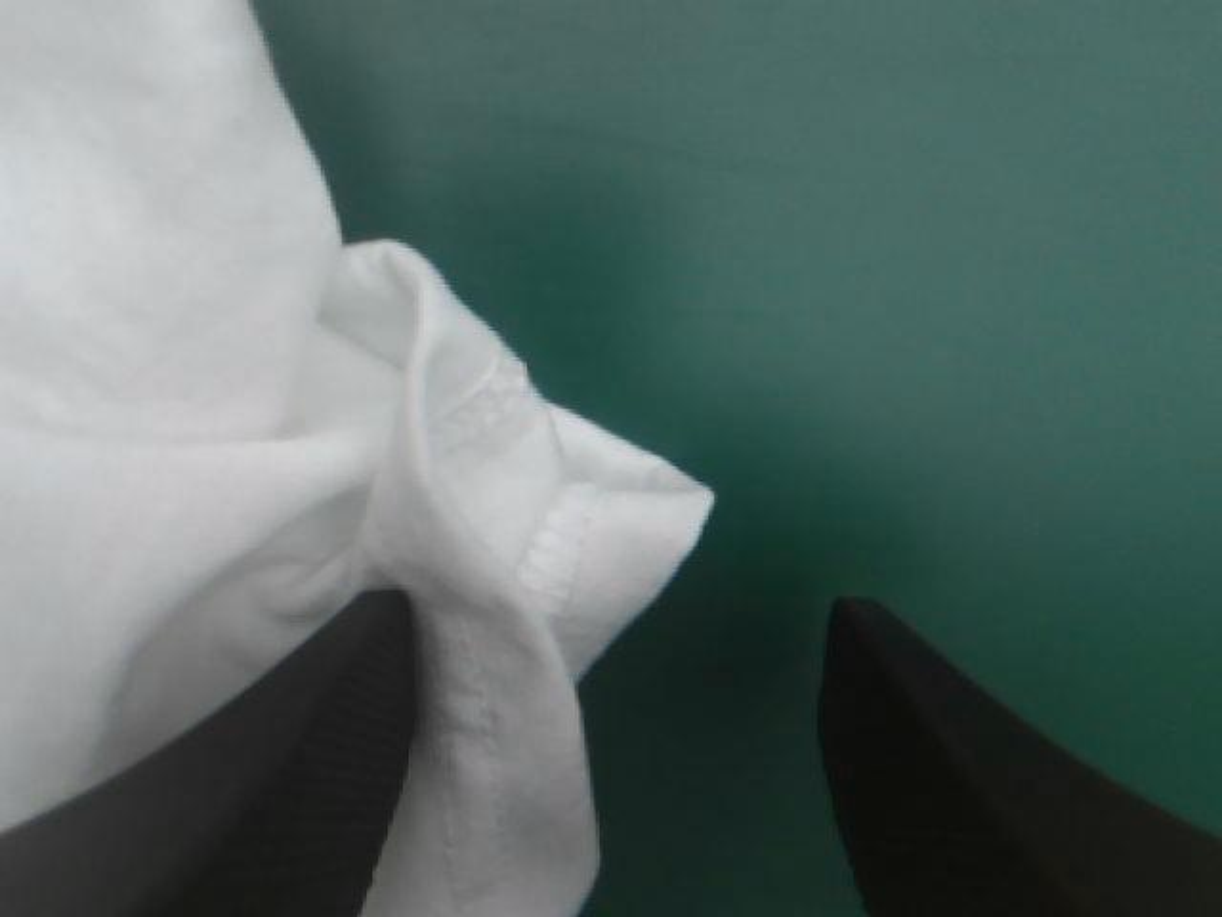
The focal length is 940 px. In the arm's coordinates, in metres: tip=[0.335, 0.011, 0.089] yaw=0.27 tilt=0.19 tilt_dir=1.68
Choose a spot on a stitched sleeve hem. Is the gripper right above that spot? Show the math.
Stitched sleeve hem: pixel (545, 545)
Going straight down, the gripper lands at: (615, 624)
Gap right in the picture ≈ -0.010 m
Gap up in the picture ≈ 0.016 m
Picture right, in the arm's axes = (cos(yaw), sin(yaw)) = (cos(0.27), sin(0.27)) = (0.964, 0.267)
Picture up, in the arm's axes = (-sin(yaw), cos(yaw)) = (-0.267, 0.964)
Move = gap right · picture right + gap up · picture up = -0.010 · (0.964, 0.267) + 0.016 · (-0.267, 0.964) = (-0.014, 0.013) m
Target = tip + move = (0.335, 0.011) + (-0.014, 0.013) = (0.321, 0.024) m
Distance to move = √((-0.014)² + 0.013²) = 0.019 m
Lined up (within 0.02 m)? 0.019 < 0.02, so yes
